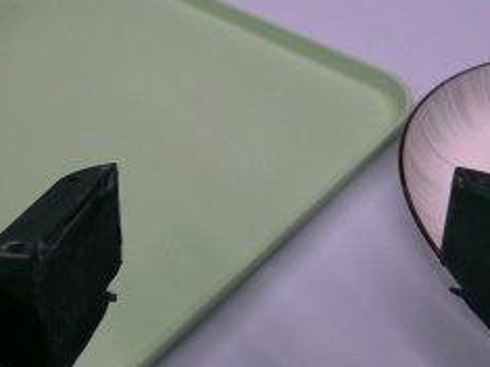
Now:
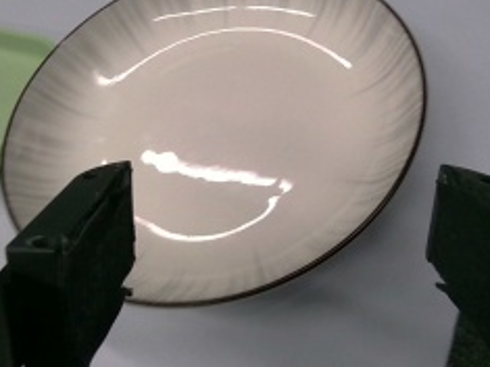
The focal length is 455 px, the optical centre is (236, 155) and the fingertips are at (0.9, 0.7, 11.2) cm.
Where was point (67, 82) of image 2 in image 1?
[438, 125]
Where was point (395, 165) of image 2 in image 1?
out of view
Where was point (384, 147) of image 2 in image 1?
out of view
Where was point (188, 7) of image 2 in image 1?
out of view
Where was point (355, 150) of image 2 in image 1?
out of view
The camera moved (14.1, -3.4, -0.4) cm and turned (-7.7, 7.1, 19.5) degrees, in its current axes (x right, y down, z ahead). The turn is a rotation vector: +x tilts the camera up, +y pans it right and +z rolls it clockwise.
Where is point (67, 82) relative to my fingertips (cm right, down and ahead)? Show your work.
Same point in image 1: (438, 125)
Lens distortion: small
With the camera's turn undone = (438, 125) rotated by (7.7, -7.1, -19.5) degrees = (348, 11)
Disparity in x = 348 - 67 = 281 px
Pixels from centre = 348 - 236 = 112 px
Depth = (focal length · move right - pixels from centre · move ahead) / disparity = (455 · 14.1 - 112 · (-0.4)) / 281 = (6415.5 - (-44.8)) / 281 = 6460.3 / 281 = 23.0 cm
Right of the camera = (x - centre x) · depth / focal length = (67 - 236) · 23.0 / 455 = -8.5 cm
Down from the camera = (y - centre y) · depth / focal length = (82 - 155) · 23.0 / 455 = -3.7 cm
From the fingertips = (right, down, depth) - fingertips = (-8.5, -3.7, 23.0) - (0.9, 0.7, 11.2) = (-9.4, -4.4, 11.8) cm
If I closed now, would that point be between the fingertips? no
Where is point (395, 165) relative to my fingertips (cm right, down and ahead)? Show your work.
Same point in image 1: out of view, so can't triangulate
Estimated depth ≈ 16.6 cm
Right of the camera = (x - centre x) · depth / focal length = (395 - 236) · 16.6 / 455 = 5.8 cm
Down from the camera = (y - centre y) · depth / focal length = (165 - 155) · 16.6 / 455 = 0.4 cm
From the fingertips = (right, down, depth) - fingertips = (5.8, 0.4, 16.6) - (0.9, 0.7, 11.2) = (4.9, -0.3, 5.4) cm
If I closed now, would that point be between the fingertips? no
